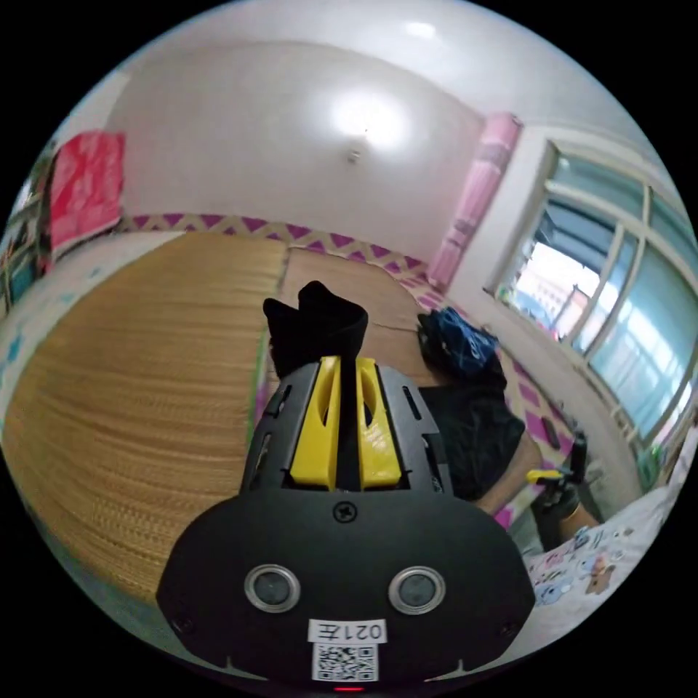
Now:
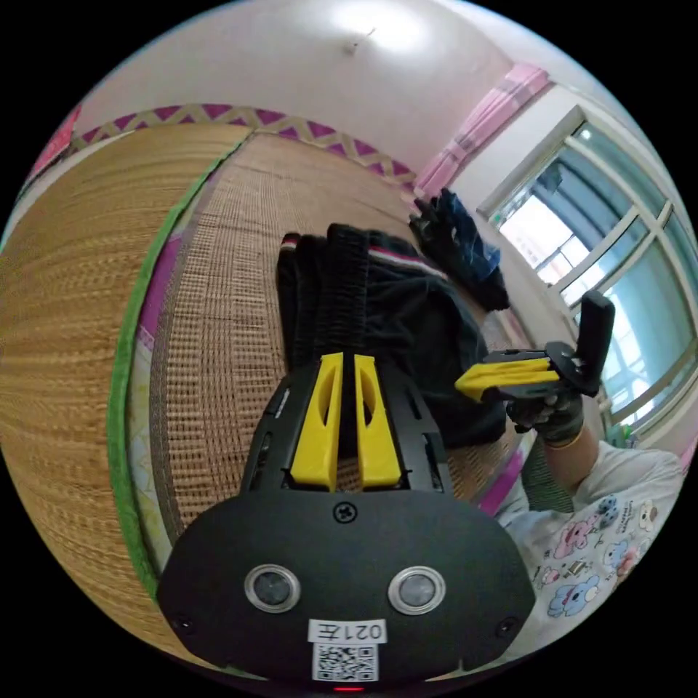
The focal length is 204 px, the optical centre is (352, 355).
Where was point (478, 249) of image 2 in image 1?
[466, 351]
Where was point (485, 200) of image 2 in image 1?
[488, 277]
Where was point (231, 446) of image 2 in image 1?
hidden
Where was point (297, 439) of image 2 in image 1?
on the gripper
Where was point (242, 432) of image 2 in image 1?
hidden
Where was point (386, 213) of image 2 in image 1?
[396, 329]
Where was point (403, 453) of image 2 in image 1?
on the gripper
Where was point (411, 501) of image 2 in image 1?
on the gripper
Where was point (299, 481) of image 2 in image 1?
on the gripper
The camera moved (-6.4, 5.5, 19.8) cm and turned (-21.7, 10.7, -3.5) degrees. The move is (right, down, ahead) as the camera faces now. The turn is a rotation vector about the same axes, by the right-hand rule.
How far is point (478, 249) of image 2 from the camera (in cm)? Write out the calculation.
Match in image 1: (466, 351)
Lens distortion: too large to triangulate
Depth by eye ≈ 45.4 cm
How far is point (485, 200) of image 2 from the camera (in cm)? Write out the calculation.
Match in image 1: (488, 277)
Lens distortion: too large to triangulate
Depth by eye ≈ 108.4 cm
